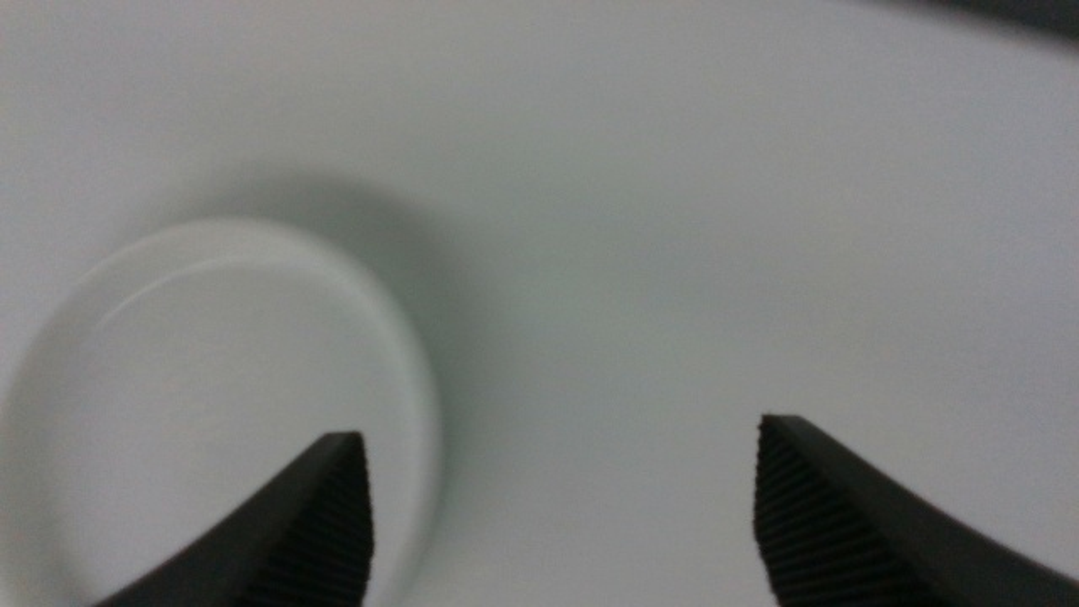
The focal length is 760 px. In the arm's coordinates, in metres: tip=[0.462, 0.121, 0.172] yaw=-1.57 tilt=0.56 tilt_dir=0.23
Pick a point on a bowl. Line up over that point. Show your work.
Bowl: at (204, 405)
Spot straight below the gripper: (622, 480)
Gap right in the picture ≈ -0.170 m
Gap up in the picture ≈ 0.030 m
Picture right, in the arm's axes = (cos(yaw), sin(yaw)) = (cos(-1.57), sin(-1.57)) = (0.001, -1.000)
Picture up, in the arm's axes = (-sin(yaw), cos(yaw)) = (1.000, 0.001)
Move = gap right × picture right + gap up × picture up = -0.170 × (0.001, -1.000) + 0.030 × (1.000, 0.001) = (0.030, 0.170) m
Target = tip + move = (0.462, 0.121) + (0.030, 0.170) = (0.492, 0.291) m
Length of the move = √(0.030² + 0.170²) = 0.173 m
Lined up before moving (within 0.02 m)? 0.173 ≥ 0.02, so no
